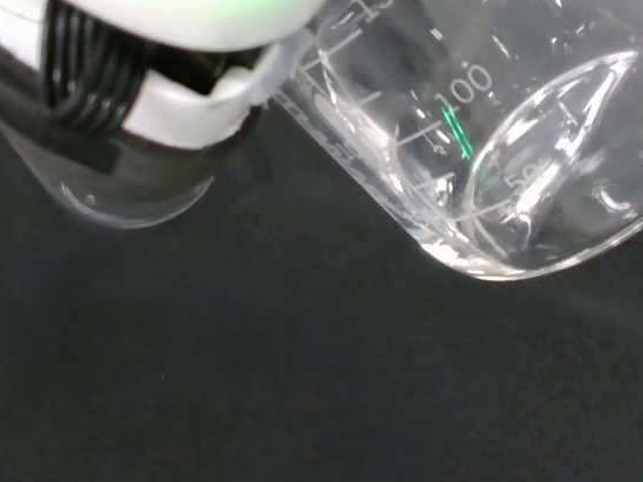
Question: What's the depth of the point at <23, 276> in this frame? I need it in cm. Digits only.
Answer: 23.6

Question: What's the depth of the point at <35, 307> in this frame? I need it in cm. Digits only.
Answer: 23.3

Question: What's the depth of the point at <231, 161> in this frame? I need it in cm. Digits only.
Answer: 25.5

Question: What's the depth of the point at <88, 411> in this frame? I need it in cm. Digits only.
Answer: 22.2

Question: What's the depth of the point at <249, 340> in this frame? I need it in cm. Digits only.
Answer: 23.3

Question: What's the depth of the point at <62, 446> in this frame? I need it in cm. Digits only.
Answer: 21.8

